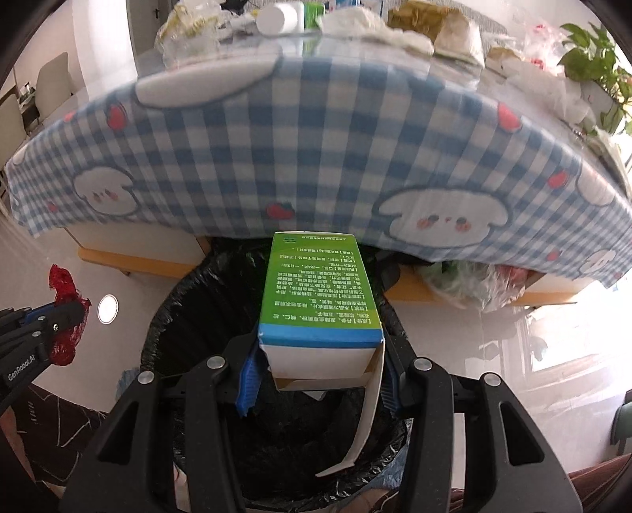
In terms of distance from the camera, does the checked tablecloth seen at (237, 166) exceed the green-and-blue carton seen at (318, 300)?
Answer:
Yep.
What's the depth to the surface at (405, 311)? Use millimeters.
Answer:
508 millimeters.
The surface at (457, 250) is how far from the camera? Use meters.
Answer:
0.218 meters.
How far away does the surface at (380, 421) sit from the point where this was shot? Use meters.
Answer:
0.212 meters.
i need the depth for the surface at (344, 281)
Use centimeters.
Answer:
10.3 centimeters.
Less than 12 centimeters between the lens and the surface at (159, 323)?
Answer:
Nope.
